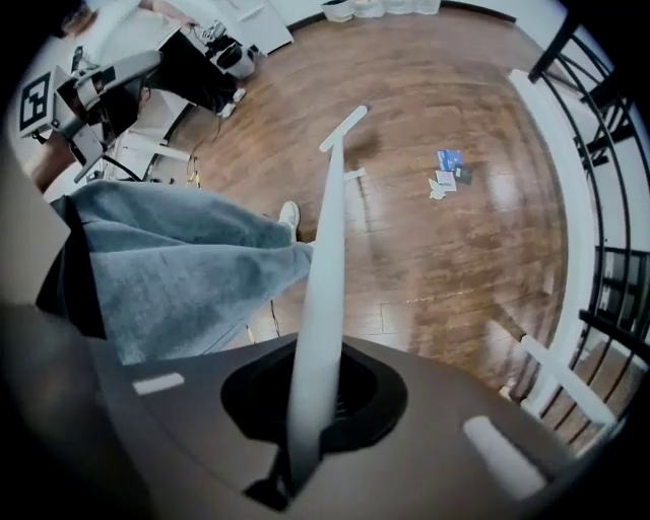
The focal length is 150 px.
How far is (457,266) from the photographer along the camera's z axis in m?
0.542

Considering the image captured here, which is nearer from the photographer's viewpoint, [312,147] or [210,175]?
[312,147]

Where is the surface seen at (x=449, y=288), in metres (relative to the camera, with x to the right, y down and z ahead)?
(0.577, 0.148, 0.563)

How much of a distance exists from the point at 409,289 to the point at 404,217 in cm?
32.3

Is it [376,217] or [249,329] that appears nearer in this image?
[376,217]

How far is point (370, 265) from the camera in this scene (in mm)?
679

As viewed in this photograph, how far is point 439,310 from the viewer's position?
0.586 metres

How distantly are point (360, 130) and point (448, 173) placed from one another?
1.496 feet

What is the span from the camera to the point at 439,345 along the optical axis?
593 mm

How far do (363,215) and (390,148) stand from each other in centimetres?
34.4

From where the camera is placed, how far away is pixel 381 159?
0.602 metres

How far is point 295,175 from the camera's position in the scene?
2.477ft

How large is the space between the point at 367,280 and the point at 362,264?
3.17 inches

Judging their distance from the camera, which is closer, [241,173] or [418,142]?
[418,142]

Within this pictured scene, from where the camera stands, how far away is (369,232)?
2.174 feet

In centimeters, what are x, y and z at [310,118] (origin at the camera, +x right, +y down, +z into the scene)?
(-6.1, -77.1, 68.4)

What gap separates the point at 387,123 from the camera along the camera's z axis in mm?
562
